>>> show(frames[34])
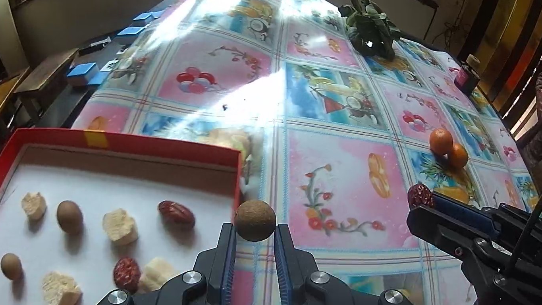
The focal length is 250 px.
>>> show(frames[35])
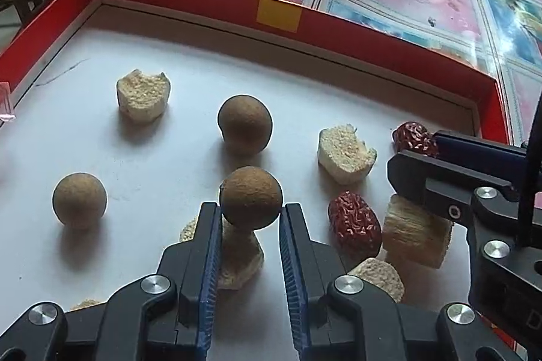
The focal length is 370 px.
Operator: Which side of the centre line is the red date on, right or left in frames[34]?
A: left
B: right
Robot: A: left
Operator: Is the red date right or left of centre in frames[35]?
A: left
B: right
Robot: B: right
